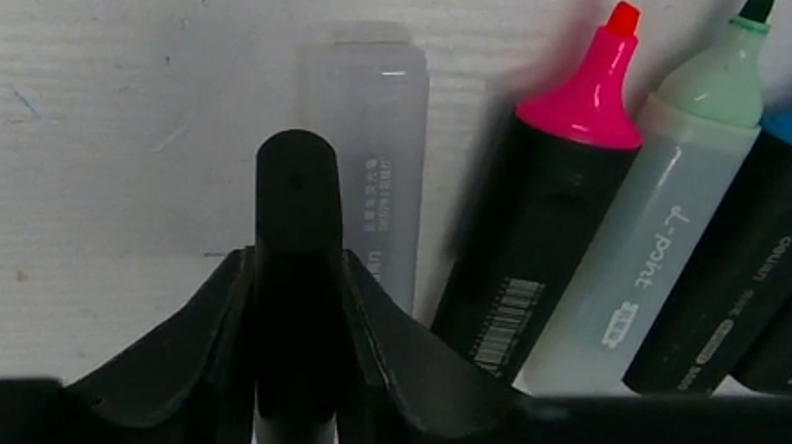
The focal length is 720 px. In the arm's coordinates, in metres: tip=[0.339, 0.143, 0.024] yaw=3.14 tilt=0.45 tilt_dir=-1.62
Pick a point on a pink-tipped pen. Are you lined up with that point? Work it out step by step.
Pink-tipped pen: at (548, 201)
Going straight down, the gripper lands at: (291, 233)
Error right in the image ≈ 0.053 m
Error up in the image ≈ 0.007 m
Image right, in the arm's axes = (cos(yaw), sin(yaw)) = (cos(3.14), sin(3.14)) = (-1.000, 0.002)
Image up, in the arm's axes = (-sin(yaw), cos(yaw)) = (-0.002, -1.000)
Move = error right × image right + error up × image up = 0.053 × (-1.000, 0.002) + 0.007 × (-0.002, -1.000) = (-0.053, -0.007) m
Target = tip + move = (0.339, 0.143) + (-0.053, -0.007) = (0.286, 0.136) m
Length of the move = √((-0.053)² + (-0.007)²) = 0.053 m
Lined up (within 0.02 m)? 0.053 ≥ 0.02, so no
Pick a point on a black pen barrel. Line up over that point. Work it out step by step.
Black pen barrel: at (297, 246)
Going straight down, the gripper lands at: (291, 233)
Error right in the image ≈ 0.001 m
Error up in the image ≈ 0.015 m
Image right, in the arm's axes = (cos(yaw), sin(yaw)) = (cos(3.14), sin(3.14)) = (-1.000, 0.002)
Image up, in the arm's axes = (-sin(yaw), cos(yaw)) = (-0.002, -1.000)
Move = error right × image right + error up × image up = 0.001 × (-1.000, 0.002) + 0.015 × (-0.002, -1.000) = (-0.001, -0.015) m
Target = tip + move = (0.339, 0.143) + (-0.001, -0.015) = (0.338, 0.128) m
Length of the move = √((-0.001)² + (-0.015)²) = 0.015 m
Already lined up (within 0.02 m)? 0.015 < 0.02, so yes
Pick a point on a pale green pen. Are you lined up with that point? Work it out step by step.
Pale green pen: at (667, 191)
Going straight down, the gripper lands at: (291, 233)
Error right in the image ≈ 0.079 m
Error up in the image ≈ 0.007 m
Image right, in the arm's axes = (cos(yaw), sin(yaw)) = (cos(3.14), sin(3.14)) = (-1.000, 0.002)
Image up, in the arm's axes = (-sin(yaw), cos(yaw)) = (-0.002, -1.000)
Move = error right × image right + error up × image up = 0.079 × (-1.000, 0.002) + 0.007 × (-0.002, -1.000) = (-0.079, -0.007) m
Target = tip + move = (0.339, 0.143) + (-0.079, -0.007) = (0.260, 0.136) m
Length of the move = √((-0.079)² + (-0.007)²) = 0.079 m
Lined up (within 0.02 m)? 0.079 ≥ 0.02, so no
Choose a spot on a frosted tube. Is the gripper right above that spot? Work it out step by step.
Frosted tube: at (365, 137)
Going straight down, the gripper lands at: (291, 233)
Error right in the image ≈ 0.016 m
Error up in the image ≈ 0.016 m
Image right, in the arm's axes = (cos(yaw), sin(yaw)) = (cos(3.14), sin(3.14)) = (-1.000, 0.002)
Image up, in the arm's axes = (-sin(yaw), cos(yaw)) = (-0.002, -1.000)
Move = error right × image right + error up × image up = 0.016 × (-1.000, 0.002) + 0.016 × (-0.002, -1.000) = (-0.016, -0.016) m
Target = tip + move = (0.339, 0.143) + (-0.016, -0.016) = (0.323, 0.127) m
Length of the move = √((-0.016)² + (-0.016)²) = 0.023 m
Lined up (within 0.02 m)? 0.023 ≥ 0.02, so no
